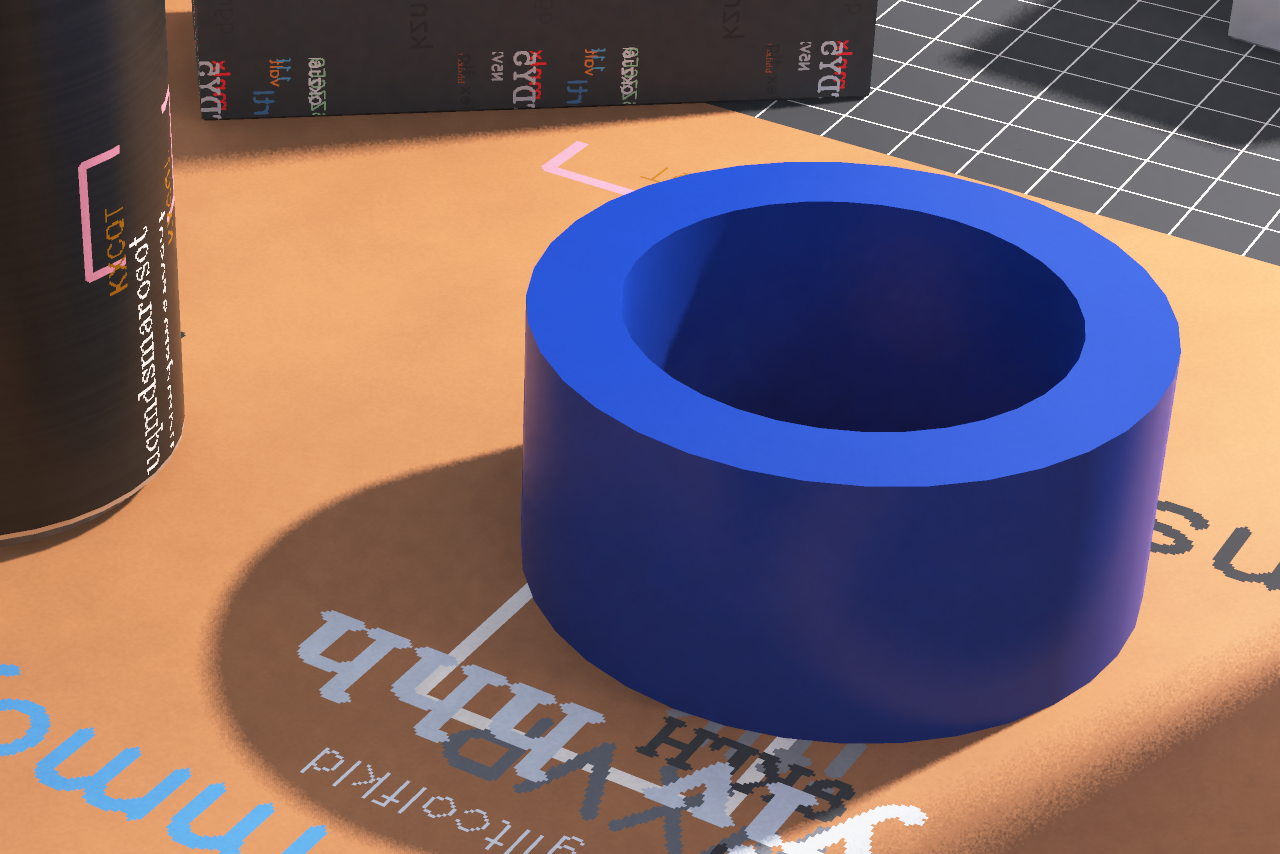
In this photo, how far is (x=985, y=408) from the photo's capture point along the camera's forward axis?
20.83 inches

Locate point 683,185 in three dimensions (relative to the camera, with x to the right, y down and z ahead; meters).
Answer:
(0.008, -0.042, 0.524)

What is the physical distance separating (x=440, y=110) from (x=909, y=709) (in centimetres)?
23.5

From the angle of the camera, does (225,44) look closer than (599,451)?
No

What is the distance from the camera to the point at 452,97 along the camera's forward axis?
0.652 meters

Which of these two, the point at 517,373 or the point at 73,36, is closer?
the point at 73,36

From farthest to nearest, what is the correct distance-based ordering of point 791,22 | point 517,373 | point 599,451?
point 791,22 → point 517,373 → point 599,451

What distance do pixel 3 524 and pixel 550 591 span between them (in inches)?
3.64

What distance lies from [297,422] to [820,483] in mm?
134

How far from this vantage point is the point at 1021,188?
0.635m

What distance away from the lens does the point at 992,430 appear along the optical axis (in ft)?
1.504

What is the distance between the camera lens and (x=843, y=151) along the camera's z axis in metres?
0.646

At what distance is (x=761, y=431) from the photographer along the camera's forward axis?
17.93 inches

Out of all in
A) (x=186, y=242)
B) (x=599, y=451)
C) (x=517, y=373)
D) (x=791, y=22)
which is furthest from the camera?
(x=791, y=22)

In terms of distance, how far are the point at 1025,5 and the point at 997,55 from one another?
0.031 metres

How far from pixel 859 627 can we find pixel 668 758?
0.119 ft

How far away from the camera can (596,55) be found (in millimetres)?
652

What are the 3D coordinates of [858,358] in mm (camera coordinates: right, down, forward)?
(39, -12, 537)

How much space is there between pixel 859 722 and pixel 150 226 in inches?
5.63

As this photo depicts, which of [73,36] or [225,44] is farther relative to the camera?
[225,44]

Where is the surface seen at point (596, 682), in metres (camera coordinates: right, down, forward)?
(-0.007, 0.041, 0.480)

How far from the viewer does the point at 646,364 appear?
471 mm

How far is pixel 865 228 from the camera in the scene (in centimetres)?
52.3
